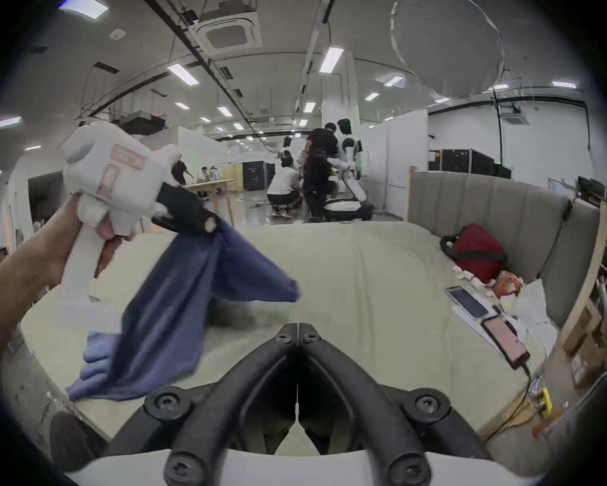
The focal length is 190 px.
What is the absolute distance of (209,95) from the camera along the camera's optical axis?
4923 mm

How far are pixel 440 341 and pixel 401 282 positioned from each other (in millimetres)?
231

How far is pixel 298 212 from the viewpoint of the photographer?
3486 millimetres

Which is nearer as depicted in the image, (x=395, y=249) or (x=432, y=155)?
(x=395, y=249)

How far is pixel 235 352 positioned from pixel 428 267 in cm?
62.7

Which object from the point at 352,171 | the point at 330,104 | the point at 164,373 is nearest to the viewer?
the point at 164,373

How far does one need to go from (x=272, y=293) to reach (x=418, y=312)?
0.339 meters

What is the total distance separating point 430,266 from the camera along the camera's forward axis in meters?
0.570

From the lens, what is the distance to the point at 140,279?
0.519 meters

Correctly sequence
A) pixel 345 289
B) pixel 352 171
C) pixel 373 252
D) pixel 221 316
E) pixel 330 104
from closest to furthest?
pixel 221 316 → pixel 345 289 → pixel 373 252 → pixel 352 171 → pixel 330 104

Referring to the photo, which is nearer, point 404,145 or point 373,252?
point 373,252

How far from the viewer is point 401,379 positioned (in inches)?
9.02

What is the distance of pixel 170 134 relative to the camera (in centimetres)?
503.2

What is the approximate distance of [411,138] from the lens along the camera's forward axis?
2269 mm

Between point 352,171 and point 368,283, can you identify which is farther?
point 352,171

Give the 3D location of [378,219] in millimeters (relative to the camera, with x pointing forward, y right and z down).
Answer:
(2987, 1256, -393)

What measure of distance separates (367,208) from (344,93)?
4.785 m

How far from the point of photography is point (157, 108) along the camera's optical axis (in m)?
4.419

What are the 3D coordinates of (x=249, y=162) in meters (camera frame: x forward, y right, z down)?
(7.077, -2.203, -3.305)

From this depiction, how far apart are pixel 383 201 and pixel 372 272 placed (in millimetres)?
3187

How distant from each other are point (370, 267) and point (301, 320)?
31.8 cm

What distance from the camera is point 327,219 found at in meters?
2.683

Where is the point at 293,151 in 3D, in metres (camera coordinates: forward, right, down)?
(3.747, -0.214, -1.948)
